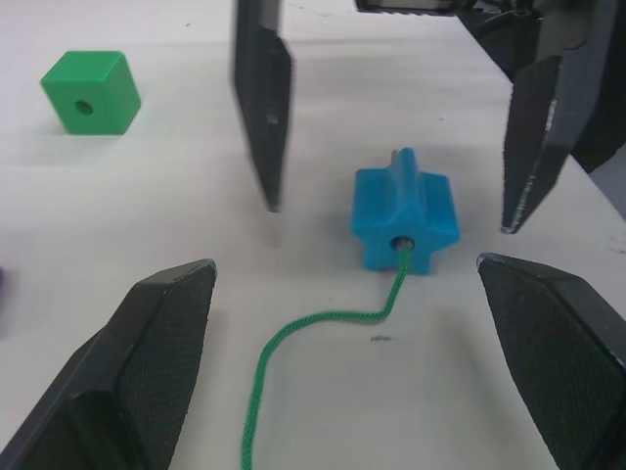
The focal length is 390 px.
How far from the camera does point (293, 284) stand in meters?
0.12

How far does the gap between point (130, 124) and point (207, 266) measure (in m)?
0.13

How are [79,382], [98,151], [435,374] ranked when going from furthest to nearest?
1. [98,151]
2. [435,374]
3. [79,382]

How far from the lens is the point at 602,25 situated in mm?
93

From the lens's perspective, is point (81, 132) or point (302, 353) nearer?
point (302, 353)

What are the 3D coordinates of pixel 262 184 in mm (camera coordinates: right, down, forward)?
(-15, -15, 121)

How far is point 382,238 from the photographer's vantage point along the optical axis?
118 millimetres

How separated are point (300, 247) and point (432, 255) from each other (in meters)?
0.05

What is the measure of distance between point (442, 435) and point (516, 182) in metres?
0.07

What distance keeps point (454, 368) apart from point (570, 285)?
1.76 inches

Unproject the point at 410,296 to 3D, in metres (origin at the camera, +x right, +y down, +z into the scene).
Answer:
(0.031, 0.020, 0.122)

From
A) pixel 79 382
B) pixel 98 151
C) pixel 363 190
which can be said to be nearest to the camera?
pixel 79 382

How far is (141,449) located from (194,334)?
27 mm

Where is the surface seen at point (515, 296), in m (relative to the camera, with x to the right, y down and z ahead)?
(0.045, 0.014, 0.084)

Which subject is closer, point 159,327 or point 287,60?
point 159,327

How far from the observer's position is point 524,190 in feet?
0.34

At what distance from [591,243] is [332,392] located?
10.9cm

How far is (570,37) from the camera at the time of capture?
0.314 feet

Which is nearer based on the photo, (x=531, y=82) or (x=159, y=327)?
(x=159, y=327)

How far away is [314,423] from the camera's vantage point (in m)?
0.10

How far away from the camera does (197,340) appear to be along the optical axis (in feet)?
0.28

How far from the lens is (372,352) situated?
11.0 centimetres

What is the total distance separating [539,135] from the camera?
3.90 inches
